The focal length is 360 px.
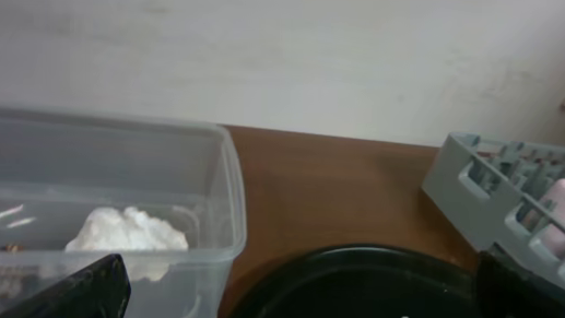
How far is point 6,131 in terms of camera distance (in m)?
0.35

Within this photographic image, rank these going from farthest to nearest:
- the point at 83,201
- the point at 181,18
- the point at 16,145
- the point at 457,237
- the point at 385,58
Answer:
the point at 385,58, the point at 181,18, the point at 457,237, the point at 83,201, the point at 16,145

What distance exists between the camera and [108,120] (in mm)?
359

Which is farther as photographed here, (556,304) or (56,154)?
(56,154)

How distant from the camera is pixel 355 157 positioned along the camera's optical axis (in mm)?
631

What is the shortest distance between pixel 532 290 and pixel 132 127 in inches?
14.32

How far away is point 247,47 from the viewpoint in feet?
1.86

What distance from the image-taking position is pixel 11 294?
220 millimetres

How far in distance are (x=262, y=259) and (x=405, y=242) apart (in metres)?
0.20

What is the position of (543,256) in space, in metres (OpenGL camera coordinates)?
(0.291, -0.109, -0.379)

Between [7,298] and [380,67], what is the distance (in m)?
0.59

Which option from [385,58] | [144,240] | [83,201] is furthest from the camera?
[385,58]

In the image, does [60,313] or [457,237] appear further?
[457,237]

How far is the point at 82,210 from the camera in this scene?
1.247ft

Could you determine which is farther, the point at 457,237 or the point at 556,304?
the point at 457,237

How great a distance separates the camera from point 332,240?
42.6 cm

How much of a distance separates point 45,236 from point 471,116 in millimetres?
755

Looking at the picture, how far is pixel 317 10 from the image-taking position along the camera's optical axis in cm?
55.7

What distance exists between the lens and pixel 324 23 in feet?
1.87

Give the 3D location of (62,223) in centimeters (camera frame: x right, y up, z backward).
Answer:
(-21.5, -6.3, -36.1)

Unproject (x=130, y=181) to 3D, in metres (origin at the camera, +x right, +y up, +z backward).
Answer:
(-0.167, -0.025, -0.402)

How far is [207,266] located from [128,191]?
8.56 inches

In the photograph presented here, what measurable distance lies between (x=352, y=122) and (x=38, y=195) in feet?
1.65
